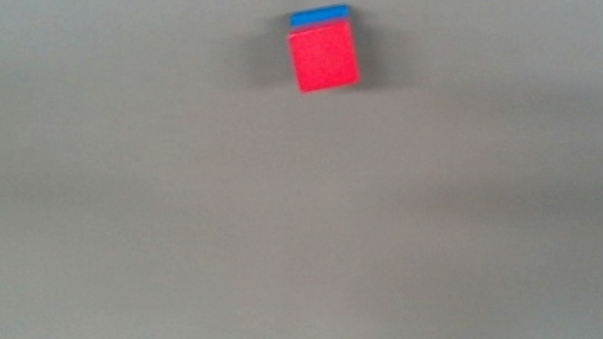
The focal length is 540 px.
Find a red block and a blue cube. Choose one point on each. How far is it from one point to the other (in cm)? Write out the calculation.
Red block: pixel (323, 57), depth ≈ 42.8 cm
Blue cube: pixel (318, 17), depth ≈ 45.4 cm
Offset across the image ≈ 4.1 cm
Depth offset = 45.4 − 42.8 = 2.6 cm
Distance = √(offset across the image² + depth offset²) = √(4.1² + 2.6²) = 4.9 cm
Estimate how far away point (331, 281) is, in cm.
61.2
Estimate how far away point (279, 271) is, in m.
0.608
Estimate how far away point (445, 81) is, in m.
0.524
